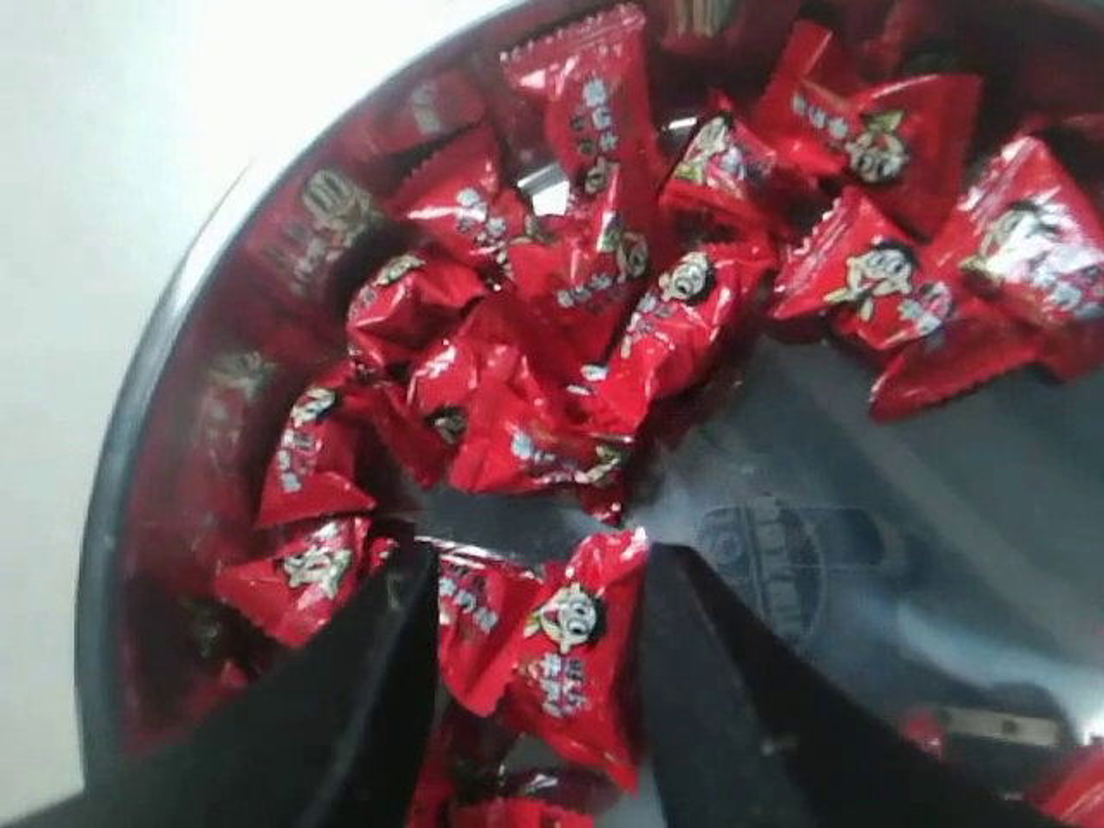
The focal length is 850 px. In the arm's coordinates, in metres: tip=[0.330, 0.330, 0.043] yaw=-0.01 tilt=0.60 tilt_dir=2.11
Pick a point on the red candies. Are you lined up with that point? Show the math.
Red candies: pixel (556, 640)
Where the gripper would land if it went straight down: (609, 583)
Error right in the image ≈ -0.009 m
Error up in the image ≈ -0.010 m
Image right, in the arm's axes = (cos(yaw), sin(yaw)) = (cos(-0.01), sin(-0.01)) = (1.000, -0.010)
Image up, in the arm's axes = (-sin(yaw), cos(yaw)) = (0.010, 1.000)
Move = error right · image right + error up · image up = -0.009 · (1.000, -0.010) + (-0.010) · (0.010, 1.000) = (-0.009, -0.010) m
Target = tip + move = (0.330, 0.330) + (-0.009, -0.010) = (0.321, 0.320) m
Distance to move = √((-0.009)² + (-0.010)²) = 0.013 m
Lined up (within 0.02 m)? 0.013 < 0.02, so yes
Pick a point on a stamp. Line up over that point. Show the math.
Stamp: pixel (777, 571)
Where the gripper would land if it went straight down: (609, 583)
Error right in the image ≈ 0.029 m
Error up in the image ≈ 0.002 m
Image right, in the arm's axes = (cos(yaw), sin(yaw)) = (cos(-0.01), sin(-0.01)) = (1.000, -0.010)
Image up, in the arm's axes = (-sin(yaw), cos(yaw)) = (0.010, 1.000)
Move = error right · image right + error up · image up = 0.029 · (1.000, -0.010) + 0.002 · (0.010, 1.000) = (0.029, 0.002) m
Target = tip + move = (0.330, 0.330) + (0.029, 0.002) = (0.359, 0.332) m
Distance to move = √(0.029² + 0.002²) = 0.029 m
Lined up to begin with (within 0.02 m)? 0.029 ≥ 0.02, so no
